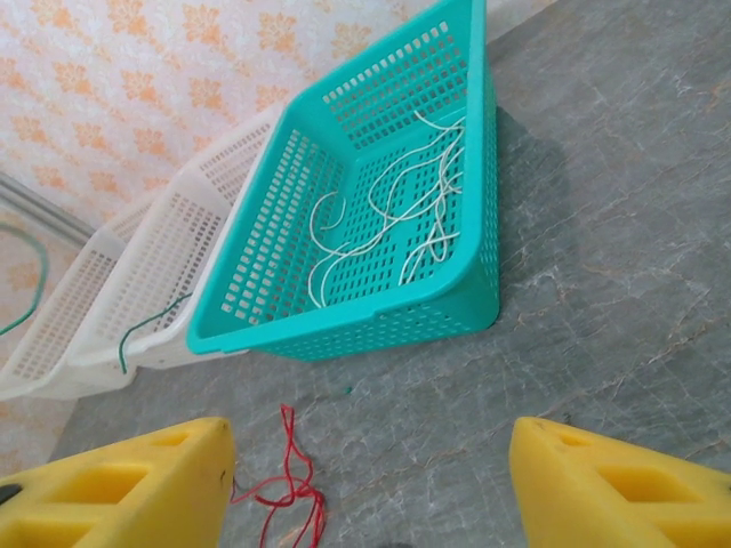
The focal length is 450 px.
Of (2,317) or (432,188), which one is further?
(2,317)

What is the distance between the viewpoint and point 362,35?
0.554 metres

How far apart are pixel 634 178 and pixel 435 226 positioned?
6.03 inches

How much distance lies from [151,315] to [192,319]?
27.3 centimetres

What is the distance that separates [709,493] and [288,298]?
39.2 cm

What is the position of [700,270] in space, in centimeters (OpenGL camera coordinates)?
(18.9, 0.0, -25.3)

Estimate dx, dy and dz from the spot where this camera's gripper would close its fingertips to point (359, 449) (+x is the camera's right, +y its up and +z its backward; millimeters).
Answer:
(-8, -97, -235)

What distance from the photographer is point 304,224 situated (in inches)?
19.00

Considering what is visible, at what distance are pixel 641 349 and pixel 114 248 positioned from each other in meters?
0.874

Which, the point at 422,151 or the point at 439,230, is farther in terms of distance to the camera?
the point at 422,151

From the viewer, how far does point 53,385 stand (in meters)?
0.560

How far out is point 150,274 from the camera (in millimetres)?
618

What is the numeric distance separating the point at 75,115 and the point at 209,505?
76.8cm

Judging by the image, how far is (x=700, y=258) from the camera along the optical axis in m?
0.256

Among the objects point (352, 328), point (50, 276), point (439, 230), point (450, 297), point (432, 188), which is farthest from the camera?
point (50, 276)

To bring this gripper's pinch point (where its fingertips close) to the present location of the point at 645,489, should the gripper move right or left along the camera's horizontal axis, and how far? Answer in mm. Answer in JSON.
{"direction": "right", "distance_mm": 44}

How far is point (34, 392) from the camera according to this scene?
577mm

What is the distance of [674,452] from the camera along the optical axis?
21.4 cm

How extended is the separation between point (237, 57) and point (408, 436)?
1.714 feet

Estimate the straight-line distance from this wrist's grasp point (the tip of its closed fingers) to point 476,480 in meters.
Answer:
0.203

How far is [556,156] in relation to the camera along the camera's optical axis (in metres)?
0.370

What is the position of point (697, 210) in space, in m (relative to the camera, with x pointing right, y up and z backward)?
(0.202, 0.037, -0.273)

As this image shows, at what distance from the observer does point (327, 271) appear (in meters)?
0.469

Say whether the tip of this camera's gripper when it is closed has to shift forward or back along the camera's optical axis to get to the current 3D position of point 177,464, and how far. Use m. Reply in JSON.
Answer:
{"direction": "back", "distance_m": 0.023}

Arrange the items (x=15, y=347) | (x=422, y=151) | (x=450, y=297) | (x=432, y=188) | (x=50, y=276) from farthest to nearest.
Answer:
(x=50, y=276), (x=15, y=347), (x=422, y=151), (x=432, y=188), (x=450, y=297)

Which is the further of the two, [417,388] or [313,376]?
[313,376]

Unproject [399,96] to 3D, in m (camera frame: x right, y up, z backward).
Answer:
(0.033, 0.196, -0.502)
